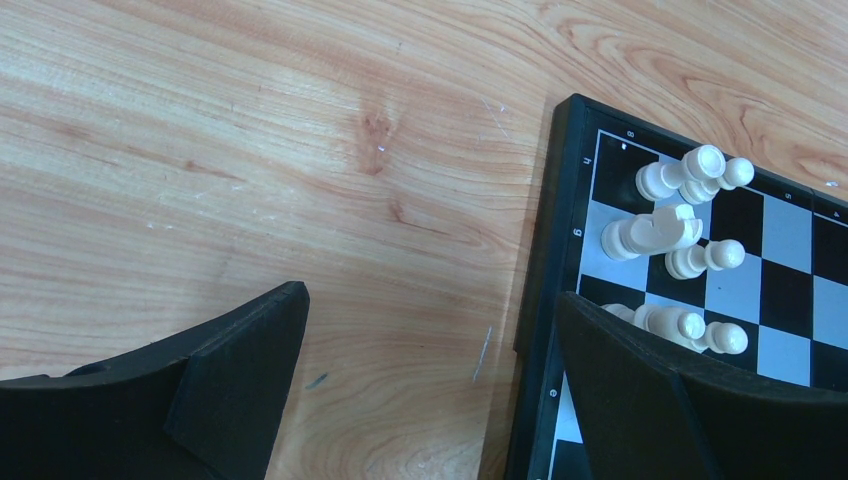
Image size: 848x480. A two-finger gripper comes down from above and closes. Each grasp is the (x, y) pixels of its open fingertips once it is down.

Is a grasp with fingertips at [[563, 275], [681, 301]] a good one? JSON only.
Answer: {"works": false, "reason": "slips"}

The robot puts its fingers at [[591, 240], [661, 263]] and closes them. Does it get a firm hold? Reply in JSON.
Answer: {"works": true}

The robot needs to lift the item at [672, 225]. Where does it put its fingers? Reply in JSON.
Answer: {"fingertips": [[625, 188], [634, 289]]}

